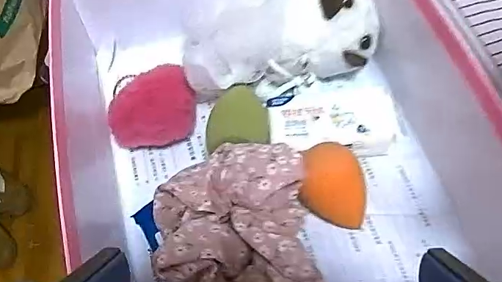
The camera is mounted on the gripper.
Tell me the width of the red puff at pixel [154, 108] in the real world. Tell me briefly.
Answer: About 6.0 cm, judging by the image.
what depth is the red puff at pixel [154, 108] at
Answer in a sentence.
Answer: The camera is 34.6 cm from the red puff at pixel [154, 108].
